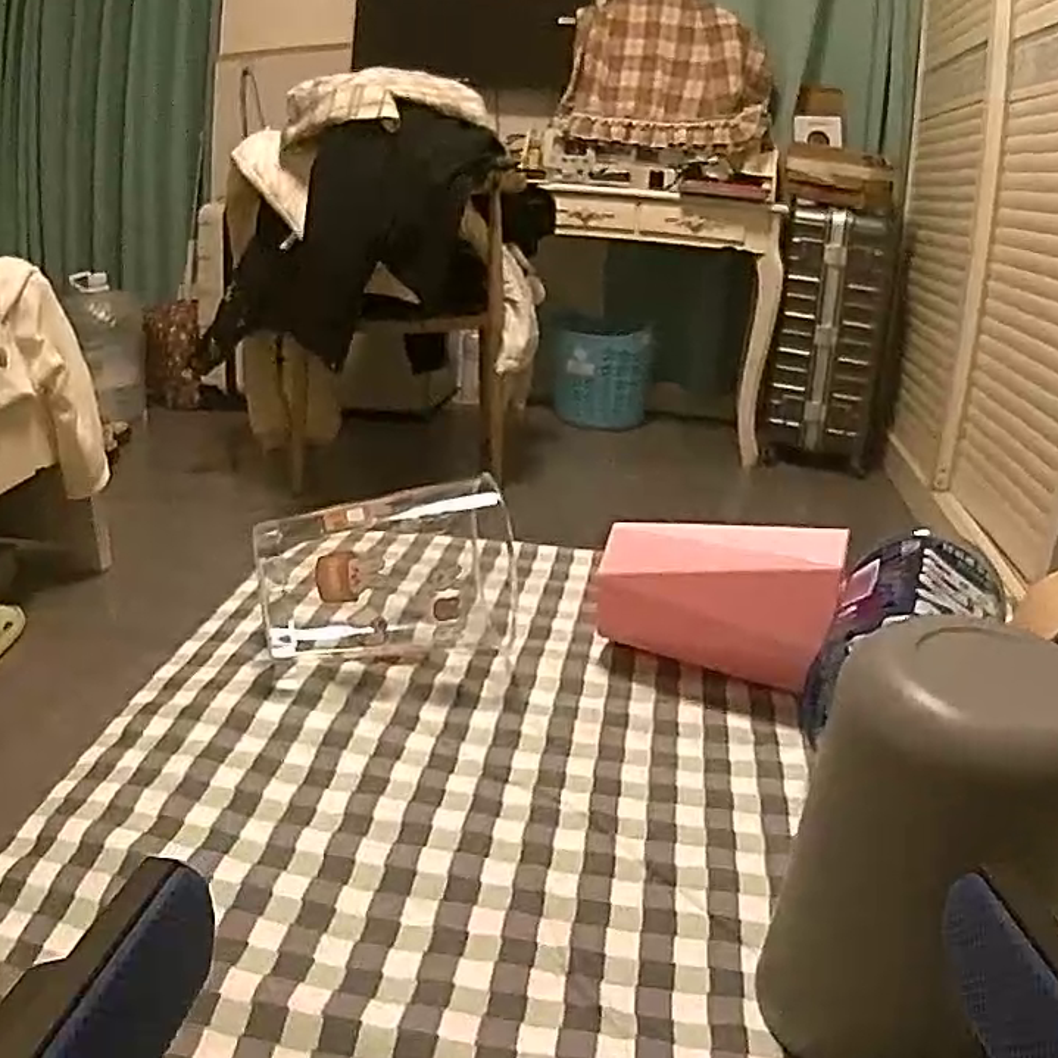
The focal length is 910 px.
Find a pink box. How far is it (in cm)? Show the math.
Position in the image: (721, 606)
Edge pixels: (693, 669), (733, 524)
Size in pixels = sqrt((733 - 693)^2 + (669 - 524)^2) = 150 px
Real size ≈ 5.9 cm
Distance = focal length * real size / size in pixels = 910 * 5.9 / 150 = 35.8 cm
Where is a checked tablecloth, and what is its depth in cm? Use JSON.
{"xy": [493, 930], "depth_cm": 23.6}
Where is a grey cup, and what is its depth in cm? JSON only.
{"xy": [935, 842], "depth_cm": 16.3}
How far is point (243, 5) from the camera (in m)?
2.402
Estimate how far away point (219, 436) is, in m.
2.346
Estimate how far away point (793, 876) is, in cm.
20.0
